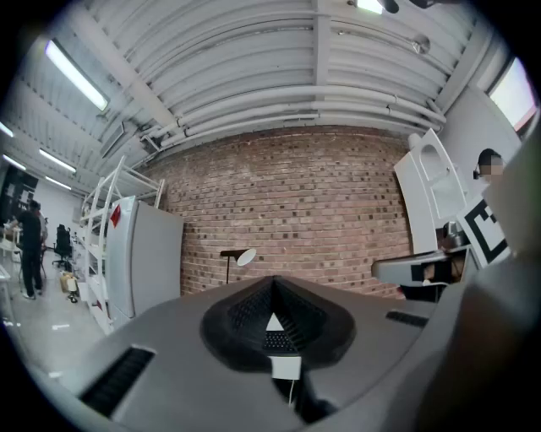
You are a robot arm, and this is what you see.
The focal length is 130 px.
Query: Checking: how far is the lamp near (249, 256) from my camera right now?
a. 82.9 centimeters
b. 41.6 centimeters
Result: a. 82.9 centimeters
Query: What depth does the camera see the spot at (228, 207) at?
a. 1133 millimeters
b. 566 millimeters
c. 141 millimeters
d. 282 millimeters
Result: a. 1133 millimeters
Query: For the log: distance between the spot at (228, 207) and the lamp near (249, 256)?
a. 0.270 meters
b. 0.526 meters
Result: b. 0.526 meters
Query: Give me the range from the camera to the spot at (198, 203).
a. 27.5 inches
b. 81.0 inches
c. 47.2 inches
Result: c. 47.2 inches
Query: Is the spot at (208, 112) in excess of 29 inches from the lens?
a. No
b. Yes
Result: b. Yes
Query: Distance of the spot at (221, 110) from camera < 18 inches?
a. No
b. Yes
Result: a. No
